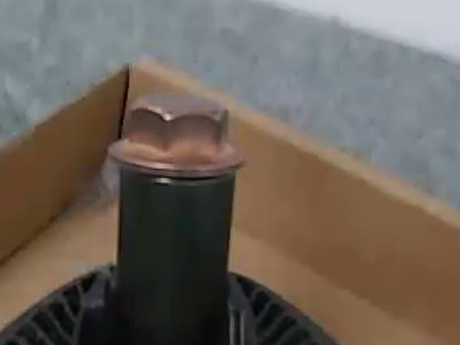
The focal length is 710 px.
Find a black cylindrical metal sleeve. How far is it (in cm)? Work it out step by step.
Pixel: (172, 218)
Edges: (116, 275), (228, 282)
Size in pixels = √((228 − 116)² + (282 − 275)²) = 112 px
Actual size ≈ 1.8 cm
Depth = focal length × actual size / size in pixels = 710 × 1.8 / 112 = 11.4 cm
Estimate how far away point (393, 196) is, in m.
0.214
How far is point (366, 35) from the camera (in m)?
0.365
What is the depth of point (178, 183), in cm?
10.9
